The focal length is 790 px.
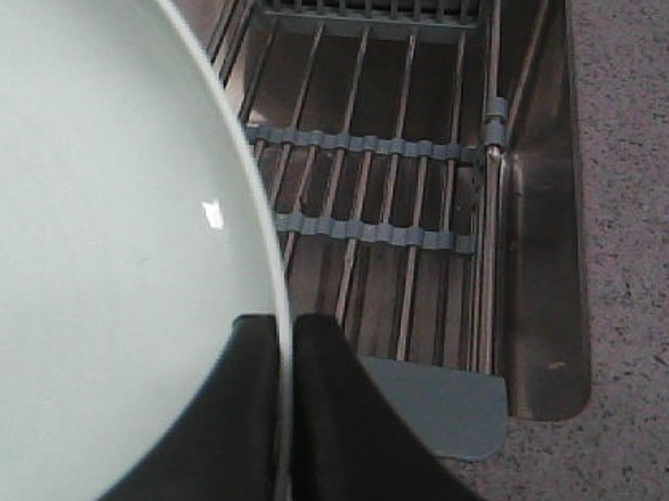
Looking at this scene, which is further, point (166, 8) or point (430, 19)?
point (430, 19)

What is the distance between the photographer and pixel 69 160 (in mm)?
149

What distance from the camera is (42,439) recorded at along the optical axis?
0.495 ft

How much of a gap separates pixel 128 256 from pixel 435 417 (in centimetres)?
19.1

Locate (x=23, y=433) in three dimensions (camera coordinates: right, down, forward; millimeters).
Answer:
(-59, 34, 152)

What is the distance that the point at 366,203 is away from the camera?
439 millimetres

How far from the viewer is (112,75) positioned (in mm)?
146

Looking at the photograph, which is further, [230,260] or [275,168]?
[275,168]

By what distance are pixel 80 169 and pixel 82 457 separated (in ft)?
0.175

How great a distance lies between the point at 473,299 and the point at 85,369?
0.832 ft

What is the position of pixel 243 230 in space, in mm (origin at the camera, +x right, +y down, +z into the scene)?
(-16, -4, 141)

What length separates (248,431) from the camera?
85 millimetres

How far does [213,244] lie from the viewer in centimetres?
14.5

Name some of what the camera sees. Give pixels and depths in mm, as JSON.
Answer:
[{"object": "drying rack", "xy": [377, 184], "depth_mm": 448}]

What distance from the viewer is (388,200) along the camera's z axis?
16.83 inches

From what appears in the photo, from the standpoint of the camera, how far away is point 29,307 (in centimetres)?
15.1

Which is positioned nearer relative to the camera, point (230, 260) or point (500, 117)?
point (230, 260)

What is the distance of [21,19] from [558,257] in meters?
0.284
